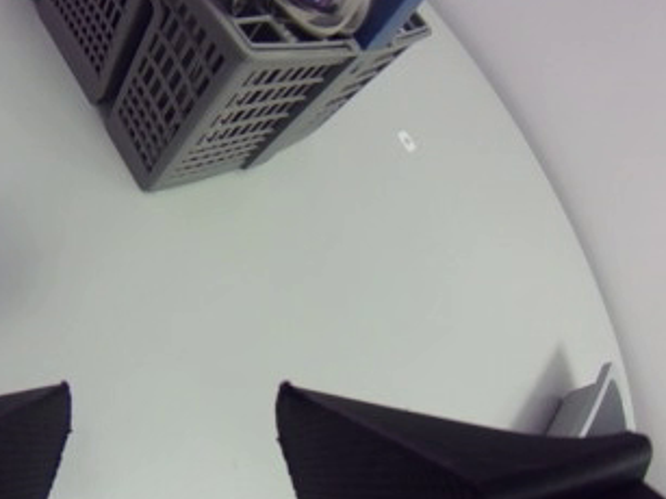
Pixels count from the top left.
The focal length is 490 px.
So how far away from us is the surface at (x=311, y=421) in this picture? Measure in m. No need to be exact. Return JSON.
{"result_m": 0.10}

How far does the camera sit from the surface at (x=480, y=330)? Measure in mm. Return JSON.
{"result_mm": 385}

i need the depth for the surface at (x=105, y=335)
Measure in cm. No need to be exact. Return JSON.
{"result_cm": 21}

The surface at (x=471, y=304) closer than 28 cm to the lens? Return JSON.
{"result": false}

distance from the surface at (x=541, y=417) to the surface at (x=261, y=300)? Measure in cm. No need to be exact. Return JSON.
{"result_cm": 31}

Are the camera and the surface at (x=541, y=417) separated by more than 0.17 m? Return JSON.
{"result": true}

